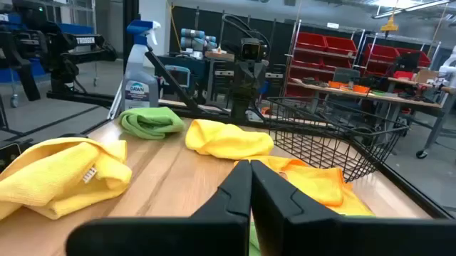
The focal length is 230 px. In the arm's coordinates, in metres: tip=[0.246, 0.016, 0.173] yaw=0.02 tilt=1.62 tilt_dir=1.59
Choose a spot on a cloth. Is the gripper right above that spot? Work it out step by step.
Cloth: at (45, 177)
Going straight down, the gripper lands: below the picture
Gap right in the picture: about -0.217 m
Gap up in the picture: about 0.143 m
Picture right, in the arm's axes = (cos(yaw), sin(yaw)) = (cos(0.02), sin(0.02)) = (1.000, 0.020)
Picture up, in the arm's axes = (-sin(yaw), cos(yaw)) = (-0.020, 1.000)
Move = gap right * picture right + gap up * picture up = -0.217 * (1.000, 0.020) + 0.143 * (-0.020, 1.000) = (-0.220, 0.139) m
Goal = tip + move = (0.246, 0.016) + (-0.220, 0.139) = (0.026, 0.155) m
Length of the move = sqrt((-0.220)^2 + 0.139^2) = 0.260 m
Lined up (within 0.02 m)? 0.260 >= 0.02, so no
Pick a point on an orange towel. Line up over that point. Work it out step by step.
Orange towel: at (320, 183)
Going straight down, the gripper lands: below the picture
Gap right in the picture: about 0.181 m
Gap up in the picture: about 0.278 m
Picture right, in the arm's axes = (cos(yaw), sin(yaw)) = (cos(0.02), sin(0.02)) = (1.000, 0.020)
Picture up, in the arm's axes = (-sin(yaw), cos(yaw)) = (-0.020, 1.000)
Move = gap right * picture right + gap up * picture up = 0.181 * (1.000, 0.020) + 0.278 * (-0.020, 1.000) = (0.175, 0.282) m
Goal = tip + move = (0.246, 0.016) + (0.175, 0.282) = (0.421, 0.298) m
Length of the move = sqrt(0.175^2 + 0.282^2) = 0.332 m
Lined up before moving (within 0.02 m)? 0.332 >= 0.02, so no
